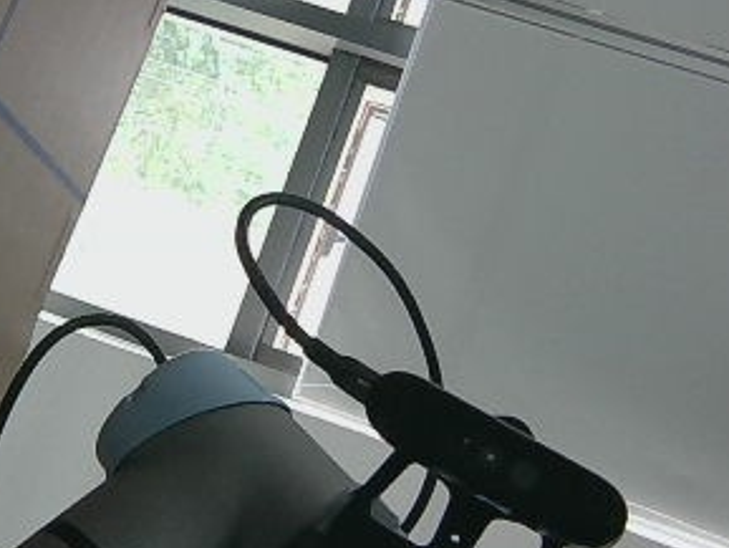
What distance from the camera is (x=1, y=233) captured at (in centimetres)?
111.9

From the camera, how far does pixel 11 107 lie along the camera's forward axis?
1.037 meters

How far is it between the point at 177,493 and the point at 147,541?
0.023 metres

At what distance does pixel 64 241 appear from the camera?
131.9cm

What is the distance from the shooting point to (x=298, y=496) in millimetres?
497

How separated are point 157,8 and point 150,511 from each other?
0.966 meters

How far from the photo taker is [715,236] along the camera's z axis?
258.4 cm

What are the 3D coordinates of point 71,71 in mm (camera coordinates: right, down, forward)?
(-295, -203, 1155)

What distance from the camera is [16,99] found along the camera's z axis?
103.9cm

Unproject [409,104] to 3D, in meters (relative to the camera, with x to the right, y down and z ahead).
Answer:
(0.102, -0.381, 2.633)

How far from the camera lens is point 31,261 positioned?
1.236m

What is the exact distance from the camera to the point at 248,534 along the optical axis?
485mm

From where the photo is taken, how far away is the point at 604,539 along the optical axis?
36.7cm

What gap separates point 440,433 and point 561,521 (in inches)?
1.78

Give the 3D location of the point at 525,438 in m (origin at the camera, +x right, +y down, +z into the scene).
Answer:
(0.050, 0.051, 0.376)
